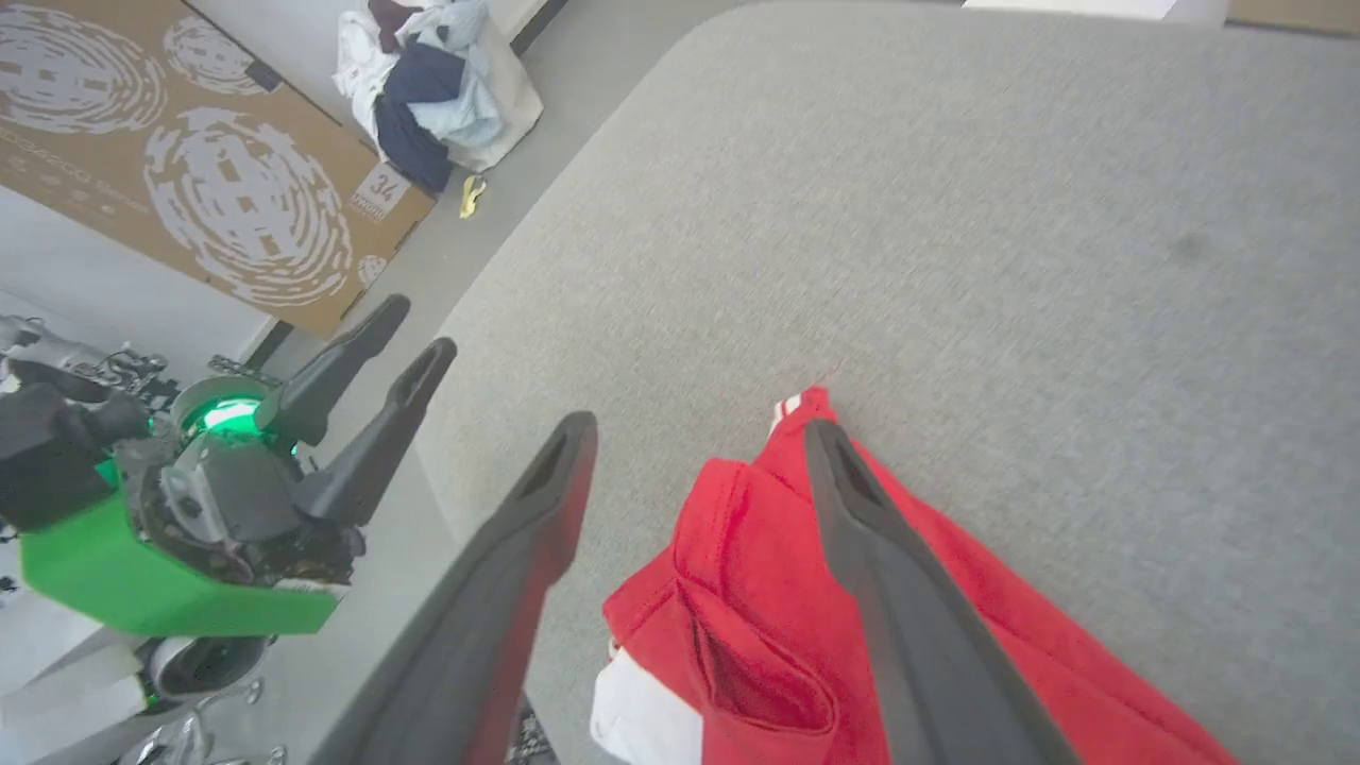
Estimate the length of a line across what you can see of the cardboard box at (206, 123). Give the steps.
Actual size ~ 62.2 cm
Edges: (143, 253), (242, 49)
Apparent size = sqrt((242 - 143)**2 + (253 - 49)**2) = 227 px
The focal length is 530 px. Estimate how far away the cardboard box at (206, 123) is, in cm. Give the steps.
Distance from the camera = focal length * actual size / apparent size = 530 * 62.2 / 227 = 145.2 cm
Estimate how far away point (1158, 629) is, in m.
0.159
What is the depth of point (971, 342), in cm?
22.5
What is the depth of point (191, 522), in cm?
19.0
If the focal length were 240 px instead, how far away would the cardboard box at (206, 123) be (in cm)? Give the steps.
Distance from the camera = focal length * actual size / apparent size = 240 * 62.2 / 227 = 65.8 cm
